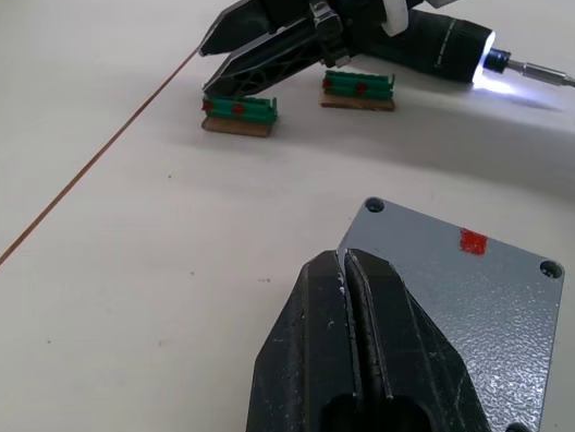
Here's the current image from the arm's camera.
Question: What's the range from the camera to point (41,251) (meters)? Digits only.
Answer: 0.220

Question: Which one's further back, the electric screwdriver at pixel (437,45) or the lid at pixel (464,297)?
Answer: electric screwdriver

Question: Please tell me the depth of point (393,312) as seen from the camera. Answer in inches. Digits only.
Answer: 2.7

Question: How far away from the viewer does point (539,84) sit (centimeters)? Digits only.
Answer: 31.3

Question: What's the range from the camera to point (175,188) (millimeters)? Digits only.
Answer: 247

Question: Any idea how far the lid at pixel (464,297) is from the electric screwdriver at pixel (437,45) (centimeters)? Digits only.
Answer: 21.9

